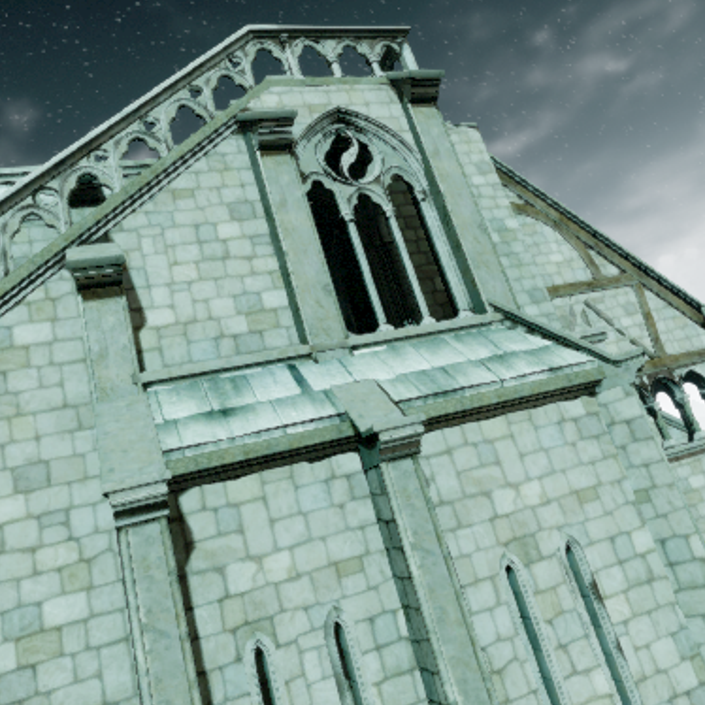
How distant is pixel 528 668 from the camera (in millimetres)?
7873

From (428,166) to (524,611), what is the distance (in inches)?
291

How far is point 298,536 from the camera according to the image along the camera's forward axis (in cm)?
746

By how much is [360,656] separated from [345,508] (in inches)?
65.4

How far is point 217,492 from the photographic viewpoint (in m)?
7.30

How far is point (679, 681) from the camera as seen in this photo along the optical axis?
848 cm

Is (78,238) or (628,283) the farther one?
(628,283)

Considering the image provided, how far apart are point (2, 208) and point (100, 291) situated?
209 cm

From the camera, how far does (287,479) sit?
25.1 ft

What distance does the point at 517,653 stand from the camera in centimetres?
789

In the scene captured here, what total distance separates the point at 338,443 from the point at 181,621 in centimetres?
278

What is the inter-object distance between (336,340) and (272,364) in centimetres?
107

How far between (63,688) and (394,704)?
3853 mm

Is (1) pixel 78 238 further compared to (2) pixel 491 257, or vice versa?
(2) pixel 491 257

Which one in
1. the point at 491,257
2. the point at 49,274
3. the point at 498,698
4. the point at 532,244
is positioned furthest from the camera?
the point at 532,244

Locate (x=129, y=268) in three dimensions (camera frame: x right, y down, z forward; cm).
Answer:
(-344, -130, 892)

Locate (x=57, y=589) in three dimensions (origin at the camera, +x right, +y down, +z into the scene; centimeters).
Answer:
(-364, 289, 727)

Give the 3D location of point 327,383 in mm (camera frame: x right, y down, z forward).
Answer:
(-386, 414, 8475)

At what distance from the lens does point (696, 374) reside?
53.3 ft

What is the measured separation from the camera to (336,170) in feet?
43.6

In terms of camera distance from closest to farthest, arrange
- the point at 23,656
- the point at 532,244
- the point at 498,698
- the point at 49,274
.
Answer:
the point at 23,656, the point at 498,698, the point at 49,274, the point at 532,244

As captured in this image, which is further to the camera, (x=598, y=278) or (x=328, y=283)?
(x=598, y=278)

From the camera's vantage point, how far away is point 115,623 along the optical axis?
7370 mm
